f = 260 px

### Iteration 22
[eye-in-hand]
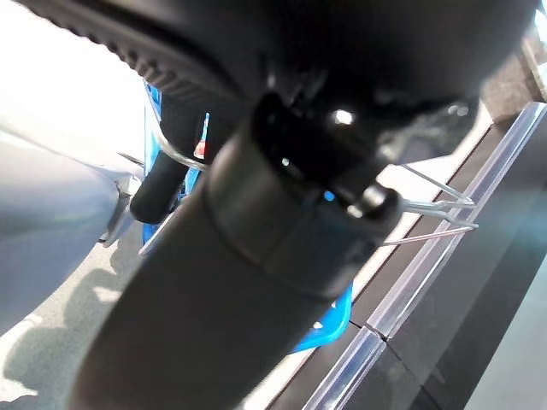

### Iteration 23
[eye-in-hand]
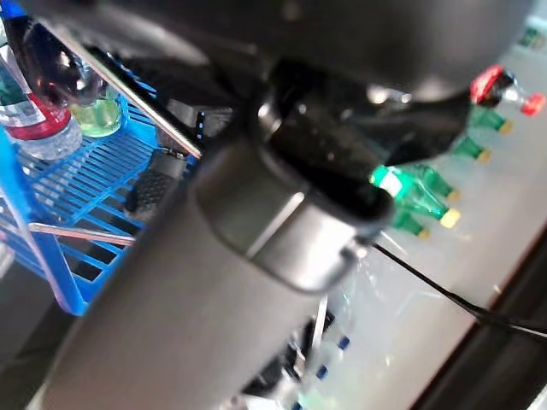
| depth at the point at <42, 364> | 72 centimeters |
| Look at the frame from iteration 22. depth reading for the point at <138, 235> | 40 centimeters |
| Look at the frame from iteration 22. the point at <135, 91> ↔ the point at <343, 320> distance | 45 centimeters |
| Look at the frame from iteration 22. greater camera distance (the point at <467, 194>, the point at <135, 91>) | The point at <467, 194> |
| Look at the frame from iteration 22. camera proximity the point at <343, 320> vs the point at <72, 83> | The point at <343, 320> |
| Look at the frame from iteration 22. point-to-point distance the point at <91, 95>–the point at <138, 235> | 22 centimeters |
